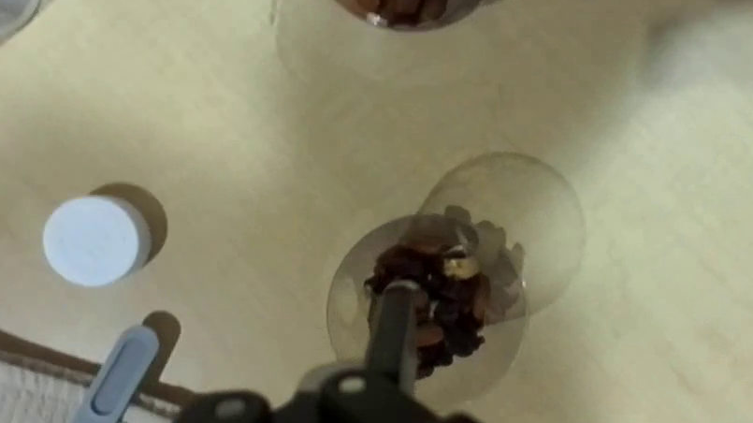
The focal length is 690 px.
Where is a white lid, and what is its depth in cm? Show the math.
Pixel: (94, 231)
Endpoints: (96, 196), (96, 285)
Span in the image = 285 - 196 = 89 px
Real span: about 4.3 cm
Depth = focal length * real span / span in the image = 690 * 4.3 / 89 = 33.3 cm
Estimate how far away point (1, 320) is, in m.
0.347
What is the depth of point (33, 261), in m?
0.346
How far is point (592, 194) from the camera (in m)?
0.376
